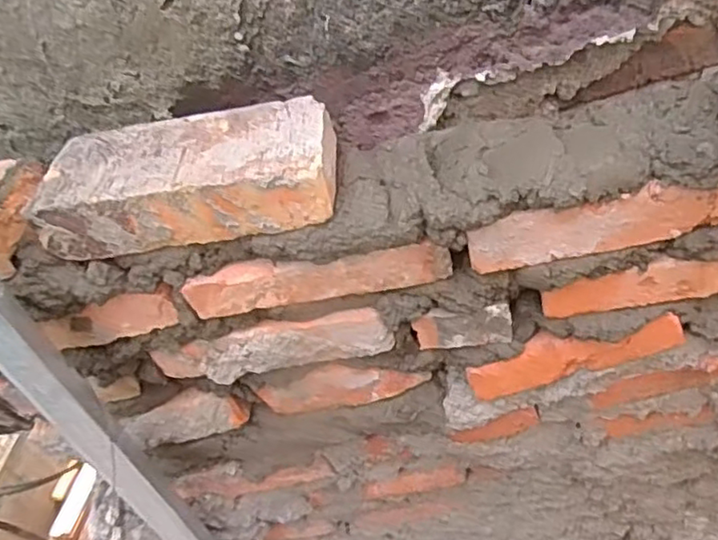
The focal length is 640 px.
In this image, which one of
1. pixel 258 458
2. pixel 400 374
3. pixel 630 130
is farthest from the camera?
pixel 258 458

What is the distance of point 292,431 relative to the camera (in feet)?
1.838

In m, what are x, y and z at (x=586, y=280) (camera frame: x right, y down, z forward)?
(0.158, 0.007, 0.423)

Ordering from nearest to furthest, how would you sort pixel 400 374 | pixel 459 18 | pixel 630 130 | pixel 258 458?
pixel 630 130 → pixel 459 18 → pixel 400 374 → pixel 258 458

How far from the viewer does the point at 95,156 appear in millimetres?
440

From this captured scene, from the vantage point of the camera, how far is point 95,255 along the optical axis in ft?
1.388

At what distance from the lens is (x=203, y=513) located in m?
0.624

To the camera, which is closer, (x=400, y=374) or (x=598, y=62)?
(x=598, y=62)

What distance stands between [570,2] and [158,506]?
1.640 ft

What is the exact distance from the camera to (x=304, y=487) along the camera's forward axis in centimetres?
62.6

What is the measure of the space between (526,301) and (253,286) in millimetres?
196

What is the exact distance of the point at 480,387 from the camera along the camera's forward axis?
49.9 centimetres

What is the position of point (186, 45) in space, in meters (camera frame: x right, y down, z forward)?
(-0.122, -0.162, 0.469)

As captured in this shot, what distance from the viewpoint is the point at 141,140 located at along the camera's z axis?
0.443 metres

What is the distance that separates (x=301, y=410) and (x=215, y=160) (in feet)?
0.774

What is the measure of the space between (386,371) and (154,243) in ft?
0.657

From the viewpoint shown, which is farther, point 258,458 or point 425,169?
point 258,458

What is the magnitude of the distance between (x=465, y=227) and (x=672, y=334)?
7.53 inches

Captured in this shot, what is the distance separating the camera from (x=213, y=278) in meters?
0.434

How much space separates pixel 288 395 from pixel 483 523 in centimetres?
30.8

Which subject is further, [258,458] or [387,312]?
[258,458]

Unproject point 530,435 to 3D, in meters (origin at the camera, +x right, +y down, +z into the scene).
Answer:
(0.157, 0.148, 0.565)

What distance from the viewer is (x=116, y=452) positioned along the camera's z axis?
1.623ft
